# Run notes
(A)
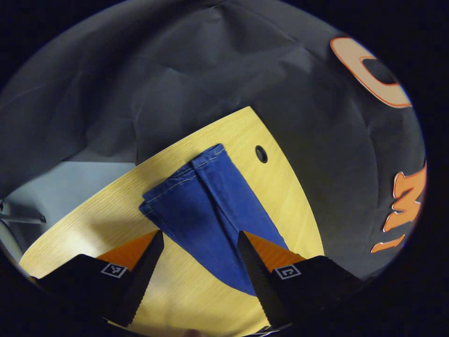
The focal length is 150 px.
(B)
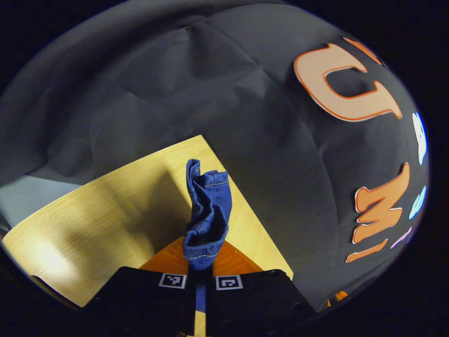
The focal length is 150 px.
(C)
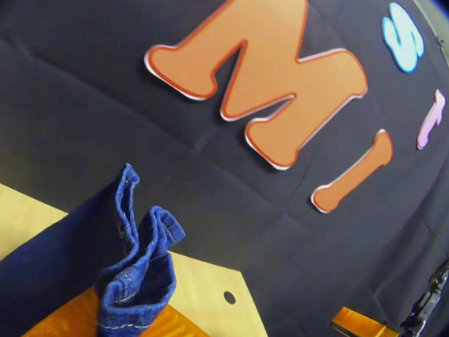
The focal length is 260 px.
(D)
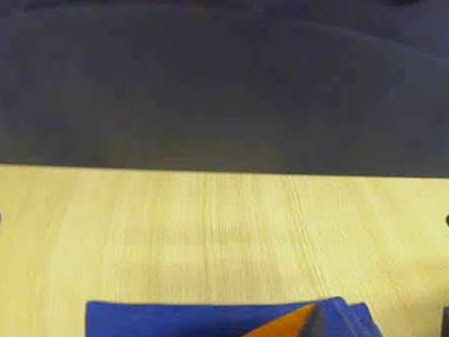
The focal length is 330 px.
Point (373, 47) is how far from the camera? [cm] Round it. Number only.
37

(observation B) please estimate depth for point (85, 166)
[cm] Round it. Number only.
53

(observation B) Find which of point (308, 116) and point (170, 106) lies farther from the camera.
point (170, 106)

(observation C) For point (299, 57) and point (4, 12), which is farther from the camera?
point (299, 57)

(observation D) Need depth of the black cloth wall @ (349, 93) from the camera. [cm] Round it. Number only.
44

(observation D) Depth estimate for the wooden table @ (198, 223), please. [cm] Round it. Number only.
51

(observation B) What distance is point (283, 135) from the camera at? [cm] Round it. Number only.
42

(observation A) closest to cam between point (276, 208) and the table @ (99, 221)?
table @ (99, 221)

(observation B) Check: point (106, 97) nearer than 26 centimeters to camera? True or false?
False

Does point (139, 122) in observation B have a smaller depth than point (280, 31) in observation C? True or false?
False

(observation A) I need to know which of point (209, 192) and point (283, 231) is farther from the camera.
point (283, 231)

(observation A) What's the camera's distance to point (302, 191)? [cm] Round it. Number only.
58

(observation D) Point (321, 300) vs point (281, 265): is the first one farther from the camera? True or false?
False

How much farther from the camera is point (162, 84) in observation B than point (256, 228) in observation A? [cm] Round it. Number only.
9

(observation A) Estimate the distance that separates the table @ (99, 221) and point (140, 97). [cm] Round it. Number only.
53

